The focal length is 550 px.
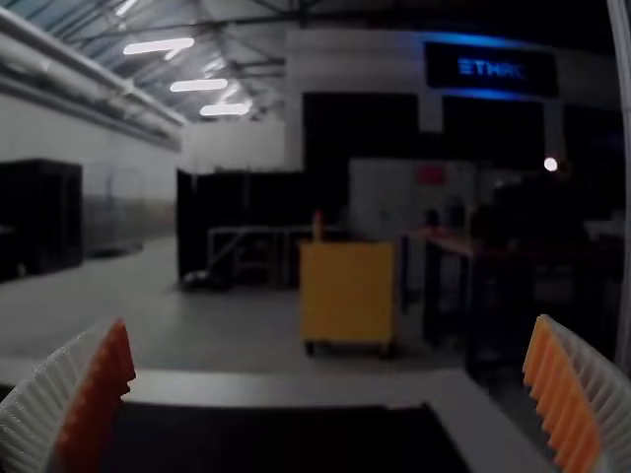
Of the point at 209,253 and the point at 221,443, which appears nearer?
the point at 221,443

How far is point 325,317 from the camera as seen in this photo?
3937mm

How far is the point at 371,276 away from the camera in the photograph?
3.901m

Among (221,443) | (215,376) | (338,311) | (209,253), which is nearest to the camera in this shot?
(221,443)

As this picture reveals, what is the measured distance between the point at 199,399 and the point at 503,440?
57.6cm

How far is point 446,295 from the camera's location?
4521 mm

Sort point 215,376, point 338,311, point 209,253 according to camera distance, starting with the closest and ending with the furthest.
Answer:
point 215,376, point 338,311, point 209,253

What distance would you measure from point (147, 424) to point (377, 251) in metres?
3.173

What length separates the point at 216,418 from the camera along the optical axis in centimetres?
87.1

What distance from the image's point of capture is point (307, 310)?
3.953m

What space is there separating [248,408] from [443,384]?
0.421 metres

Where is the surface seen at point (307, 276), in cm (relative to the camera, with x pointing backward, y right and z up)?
(-395.0, -11.6, -20.2)

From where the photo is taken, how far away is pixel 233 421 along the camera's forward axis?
0.860 m

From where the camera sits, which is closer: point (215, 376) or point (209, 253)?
point (215, 376)

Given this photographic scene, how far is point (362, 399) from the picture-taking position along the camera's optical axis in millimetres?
1025

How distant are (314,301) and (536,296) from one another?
160.5 cm

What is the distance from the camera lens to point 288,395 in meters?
1.049

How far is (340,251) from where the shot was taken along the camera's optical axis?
3.935 m

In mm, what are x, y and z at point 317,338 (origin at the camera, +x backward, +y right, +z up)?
(-3941, -38, -658)

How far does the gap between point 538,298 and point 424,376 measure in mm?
2615

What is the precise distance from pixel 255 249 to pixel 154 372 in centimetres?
513.3

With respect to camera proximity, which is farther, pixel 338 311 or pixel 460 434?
pixel 338 311

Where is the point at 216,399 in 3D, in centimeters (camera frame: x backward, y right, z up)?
(-101.0, -20.8, -29.5)
